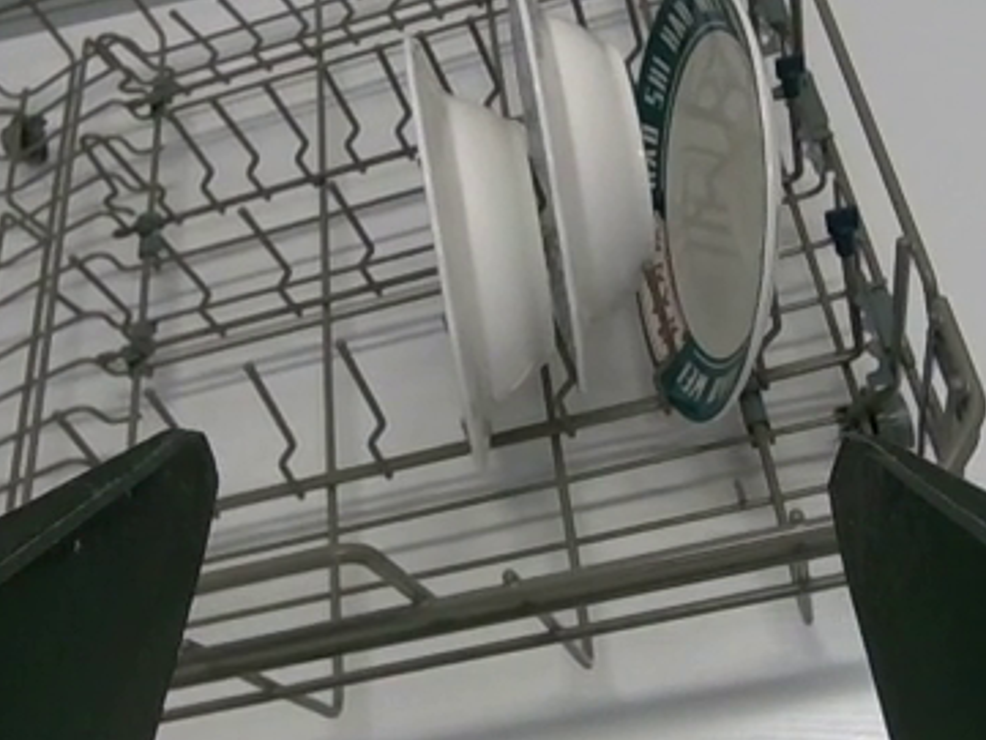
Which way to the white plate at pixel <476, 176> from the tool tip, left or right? left
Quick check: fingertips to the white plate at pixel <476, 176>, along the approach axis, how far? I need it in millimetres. 200
